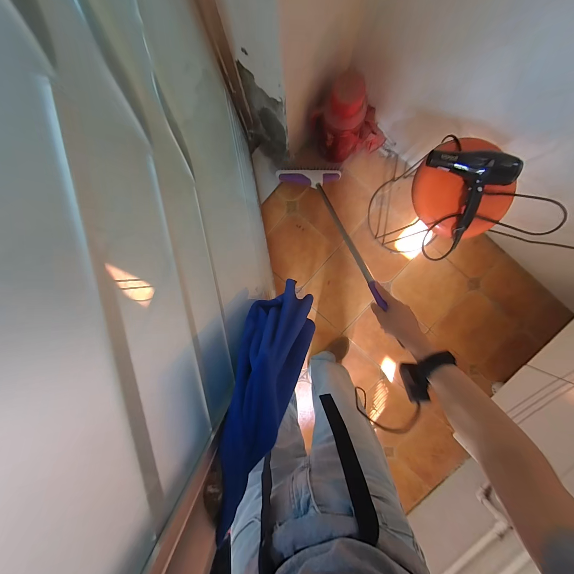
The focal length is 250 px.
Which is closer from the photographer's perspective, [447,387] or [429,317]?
[447,387]

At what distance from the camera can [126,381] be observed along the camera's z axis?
0.16 m

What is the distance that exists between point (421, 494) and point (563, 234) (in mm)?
1397

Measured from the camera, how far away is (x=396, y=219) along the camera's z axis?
1.17 m

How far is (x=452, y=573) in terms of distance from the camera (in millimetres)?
957

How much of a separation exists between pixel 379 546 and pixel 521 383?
87.7 cm

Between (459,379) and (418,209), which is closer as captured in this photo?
(459,379)

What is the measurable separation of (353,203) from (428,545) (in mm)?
1584

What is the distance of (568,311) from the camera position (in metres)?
1.10

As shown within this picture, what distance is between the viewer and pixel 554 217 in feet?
2.46

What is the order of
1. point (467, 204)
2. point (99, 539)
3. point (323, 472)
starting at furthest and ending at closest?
point (467, 204), point (323, 472), point (99, 539)

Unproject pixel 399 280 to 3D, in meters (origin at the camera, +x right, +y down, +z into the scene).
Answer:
(0.538, -0.030, 1.190)

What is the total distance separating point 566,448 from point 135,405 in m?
1.17

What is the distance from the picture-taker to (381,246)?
1.18 m

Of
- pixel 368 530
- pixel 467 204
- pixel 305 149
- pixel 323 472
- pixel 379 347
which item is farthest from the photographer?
pixel 379 347

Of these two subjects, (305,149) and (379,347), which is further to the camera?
(379,347)

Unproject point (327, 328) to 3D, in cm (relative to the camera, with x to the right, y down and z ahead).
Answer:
(20.1, 20.6, 125.0)

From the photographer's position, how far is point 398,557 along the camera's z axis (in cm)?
34.3

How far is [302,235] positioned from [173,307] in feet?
3.35

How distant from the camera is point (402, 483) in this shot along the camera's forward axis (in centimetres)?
135.9

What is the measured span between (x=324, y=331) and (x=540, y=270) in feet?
3.39

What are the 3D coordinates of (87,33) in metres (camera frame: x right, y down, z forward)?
(-0.146, -0.186, 0.183)

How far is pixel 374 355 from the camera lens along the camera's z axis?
1.35 meters
